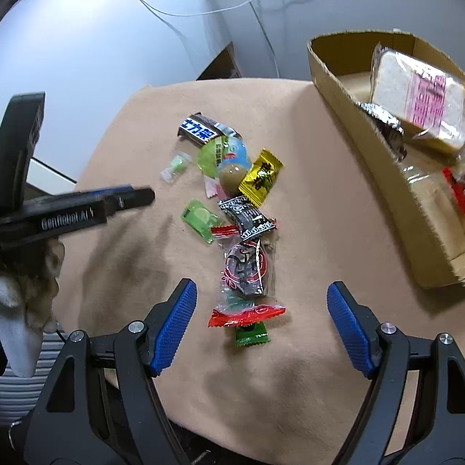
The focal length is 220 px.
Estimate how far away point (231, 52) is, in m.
0.58
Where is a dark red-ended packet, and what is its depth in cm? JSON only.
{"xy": [246, 272], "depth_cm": 15.3}
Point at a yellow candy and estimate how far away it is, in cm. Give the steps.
Location: (262, 177)
Endpoints: (247, 198), (275, 156)
Size in the image = √((275 - 247)² + (198 - 156)²) = 50 px
True size ≈ 4.5 cm
Distance from the camera = focal length × true size / size in the image = 220 × 4.5 / 50 = 19.8 cm
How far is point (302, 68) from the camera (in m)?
0.57
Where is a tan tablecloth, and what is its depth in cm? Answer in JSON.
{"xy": [316, 357], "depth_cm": 14.6}
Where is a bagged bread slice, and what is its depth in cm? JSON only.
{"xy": [421, 96], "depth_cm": 13.6}
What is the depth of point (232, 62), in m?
0.62
